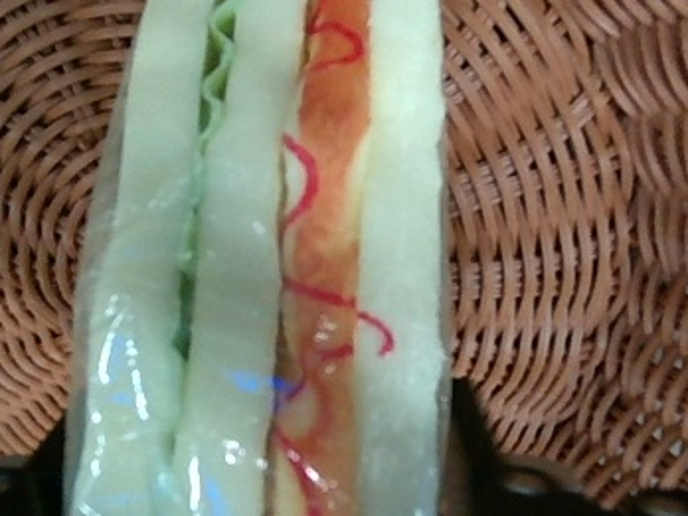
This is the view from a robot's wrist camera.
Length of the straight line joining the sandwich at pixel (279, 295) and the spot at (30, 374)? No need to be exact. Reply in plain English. approx 0.14 metres
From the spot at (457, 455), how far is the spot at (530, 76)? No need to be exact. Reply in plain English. Roughly 0.09 metres.
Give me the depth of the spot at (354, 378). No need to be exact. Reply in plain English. The spot at (354, 378) sits about 0.10 metres away.
